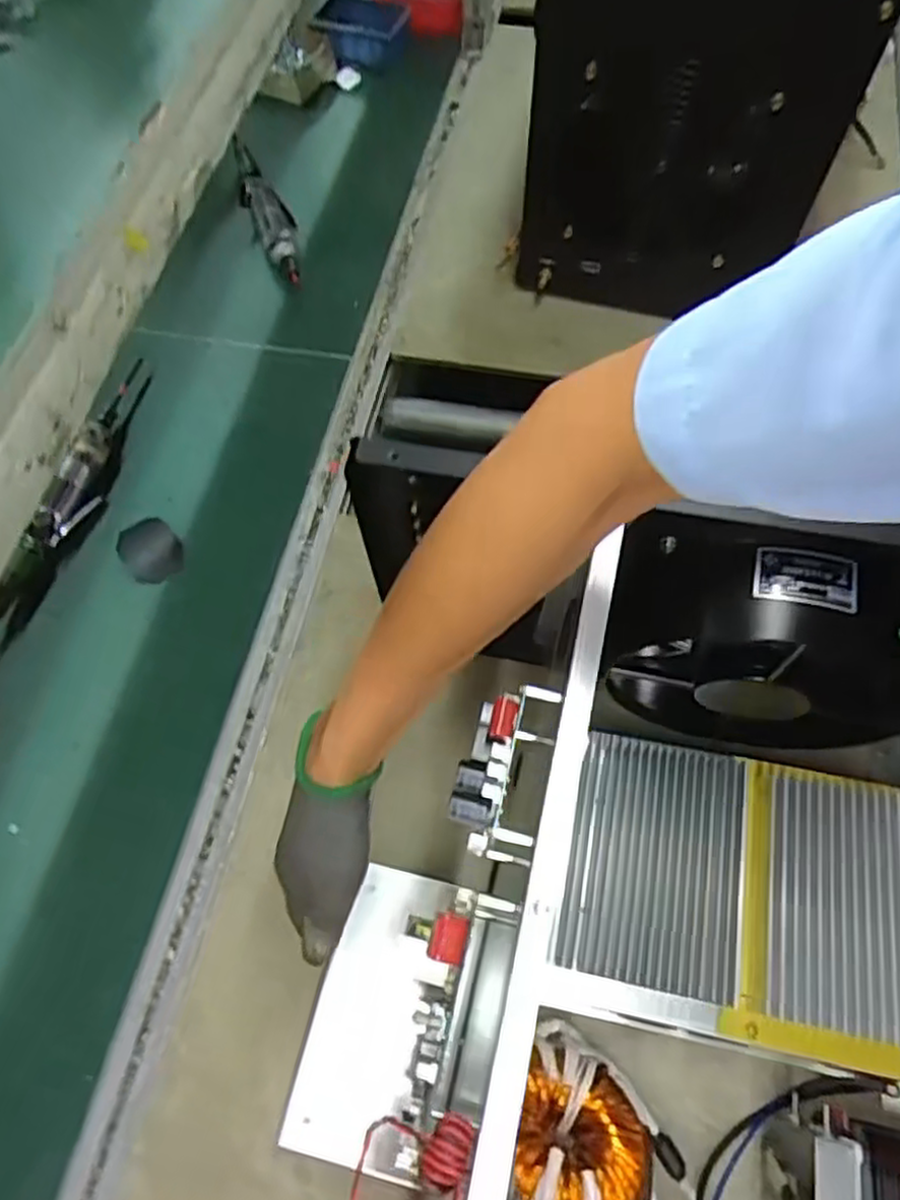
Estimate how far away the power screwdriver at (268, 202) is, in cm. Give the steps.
Opposite edges: (233, 143), (300, 279)
Physical span across the line of sight ≈ 19.8 cm
Apparent span = √((300 − 233)² + (279 − 143)²) = 152 px
Focal length ≈ 740 px
Depth = focal length × physical span / apparent span = 740 × 19.8 / 152 = 96.4 cm
